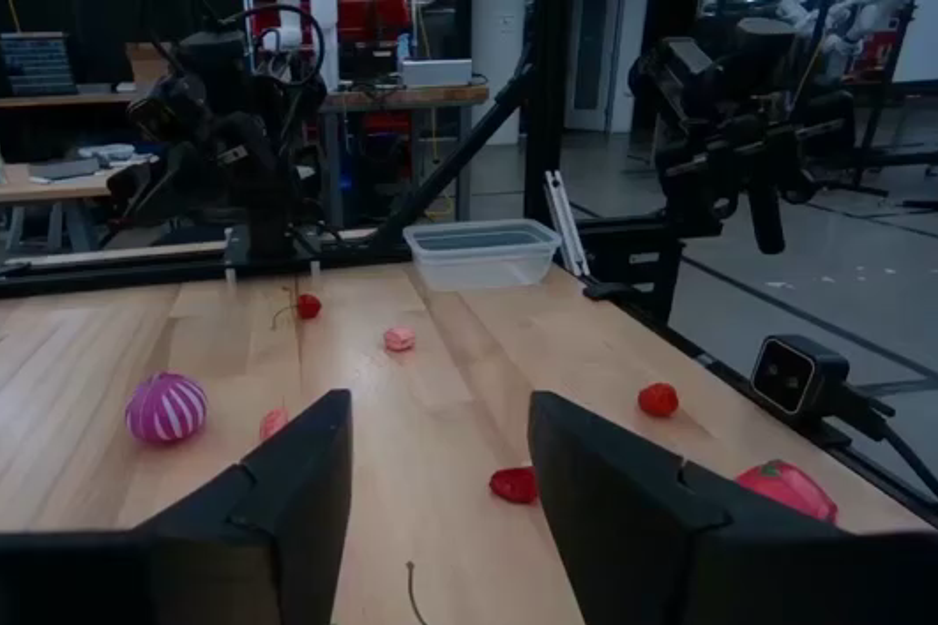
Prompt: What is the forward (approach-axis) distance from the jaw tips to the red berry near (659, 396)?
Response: 0.276 m.

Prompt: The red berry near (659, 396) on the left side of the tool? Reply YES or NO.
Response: NO

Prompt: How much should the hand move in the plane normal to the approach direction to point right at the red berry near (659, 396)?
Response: Right 0.185 m and down 0.137 m.

